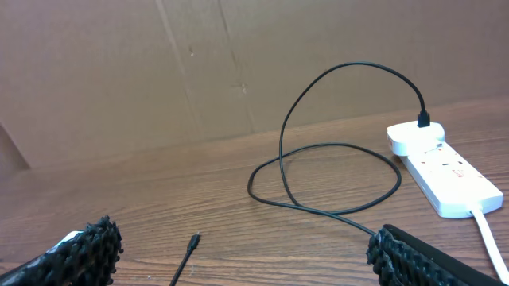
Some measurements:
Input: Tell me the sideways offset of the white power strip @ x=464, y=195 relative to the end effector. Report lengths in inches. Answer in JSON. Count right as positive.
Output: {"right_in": 9.2}
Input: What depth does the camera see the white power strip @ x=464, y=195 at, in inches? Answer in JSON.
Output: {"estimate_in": 11.2}
